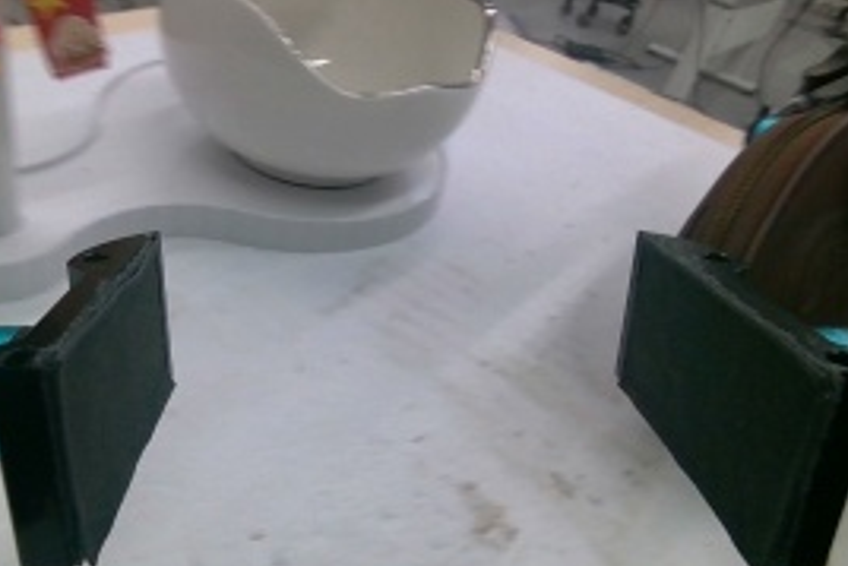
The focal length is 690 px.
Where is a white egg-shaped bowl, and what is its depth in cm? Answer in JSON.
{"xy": [327, 26], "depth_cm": 33.1}
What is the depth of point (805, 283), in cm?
20.7
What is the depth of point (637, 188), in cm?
39.4
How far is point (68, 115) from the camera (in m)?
0.304
